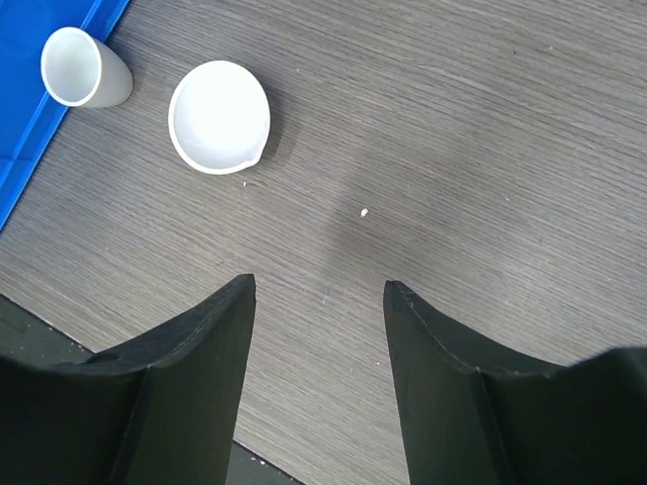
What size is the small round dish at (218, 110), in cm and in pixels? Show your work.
Real span ≈ 6.5 cm
Opposite edges: (218, 61), (218, 174)
Span in the image = 174 - 61 = 113 px
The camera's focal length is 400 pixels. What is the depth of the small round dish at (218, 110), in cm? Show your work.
Distance = focal length · real span / span in the image = 400 · 6.5 / 113 = 23.0 cm
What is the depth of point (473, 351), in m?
0.080
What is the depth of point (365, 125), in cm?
23.6
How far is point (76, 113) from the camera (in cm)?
28.2
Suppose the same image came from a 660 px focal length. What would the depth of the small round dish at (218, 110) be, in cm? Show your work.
Distance = focal length · real span / span in the image = 660 · 6.5 / 113 = 38.0 cm
